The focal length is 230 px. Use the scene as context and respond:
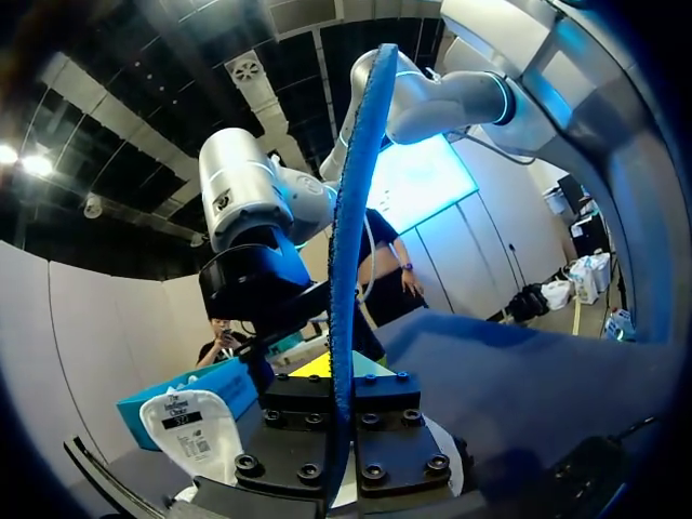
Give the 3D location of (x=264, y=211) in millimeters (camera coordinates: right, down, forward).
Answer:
(-78, -53, 212)

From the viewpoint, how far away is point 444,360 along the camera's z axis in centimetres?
37.2

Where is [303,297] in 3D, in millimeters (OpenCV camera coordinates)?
(-35, 28, 191)

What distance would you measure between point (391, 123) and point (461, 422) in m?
0.422

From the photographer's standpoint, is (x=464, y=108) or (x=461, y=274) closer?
(x=464, y=108)

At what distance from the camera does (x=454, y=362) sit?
1.127 feet

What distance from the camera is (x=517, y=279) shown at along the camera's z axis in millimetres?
1859

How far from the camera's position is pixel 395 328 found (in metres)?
0.811

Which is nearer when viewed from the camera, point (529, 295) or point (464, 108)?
point (464, 108)

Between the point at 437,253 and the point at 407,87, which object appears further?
the point at 437,253

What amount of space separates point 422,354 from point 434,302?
5.665 feet

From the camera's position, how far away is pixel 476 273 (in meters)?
1.941

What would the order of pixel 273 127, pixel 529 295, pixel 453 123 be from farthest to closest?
1. pixel 273 127
2. pixel 529 295
3. pixel 453 123

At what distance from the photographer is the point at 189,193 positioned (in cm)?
418.2

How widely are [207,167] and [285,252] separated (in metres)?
0.166

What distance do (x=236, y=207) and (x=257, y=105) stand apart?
465.9 cm

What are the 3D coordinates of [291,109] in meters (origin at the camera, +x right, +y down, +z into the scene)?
(-1.075, -3.172, 3.812)

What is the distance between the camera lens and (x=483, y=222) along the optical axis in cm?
196.1

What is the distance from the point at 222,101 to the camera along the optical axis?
2.923 metres

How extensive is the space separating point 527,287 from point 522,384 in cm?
221.1

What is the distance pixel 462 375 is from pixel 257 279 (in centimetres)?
32.4

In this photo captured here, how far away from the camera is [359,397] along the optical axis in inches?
2.83

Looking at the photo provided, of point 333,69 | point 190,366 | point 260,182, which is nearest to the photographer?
point 260,182
